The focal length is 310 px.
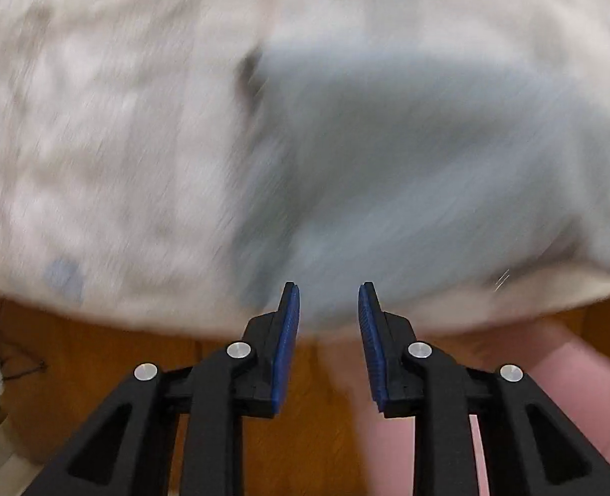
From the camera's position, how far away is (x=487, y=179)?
0.777ft

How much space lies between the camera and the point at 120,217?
0.24 meters

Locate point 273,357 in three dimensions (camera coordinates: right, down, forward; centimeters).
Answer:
(-0.9, 3.1, 8.4)

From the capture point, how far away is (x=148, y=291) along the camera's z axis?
0.818 feet

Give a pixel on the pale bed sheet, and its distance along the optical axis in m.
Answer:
(102, 103), 0.223 m

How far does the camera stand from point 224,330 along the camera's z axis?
0.843ft

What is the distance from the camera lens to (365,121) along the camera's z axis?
234 mm

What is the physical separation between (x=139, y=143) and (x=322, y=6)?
205mm

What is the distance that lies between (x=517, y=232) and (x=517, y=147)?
85mm

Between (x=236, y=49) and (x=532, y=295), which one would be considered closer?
(x=236, y=49)

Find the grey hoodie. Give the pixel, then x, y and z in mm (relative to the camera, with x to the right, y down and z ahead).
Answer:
[418, 162], at (95, -70, 240)

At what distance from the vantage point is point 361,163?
238mm

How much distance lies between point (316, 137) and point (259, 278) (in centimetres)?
12.2

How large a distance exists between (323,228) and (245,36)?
0.18m

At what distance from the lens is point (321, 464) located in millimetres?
951

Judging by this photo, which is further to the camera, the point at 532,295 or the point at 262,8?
the point at 532,295

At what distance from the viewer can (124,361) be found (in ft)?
3.05

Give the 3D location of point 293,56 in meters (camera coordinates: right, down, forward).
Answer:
(-0.012, -0.159, 0.225)
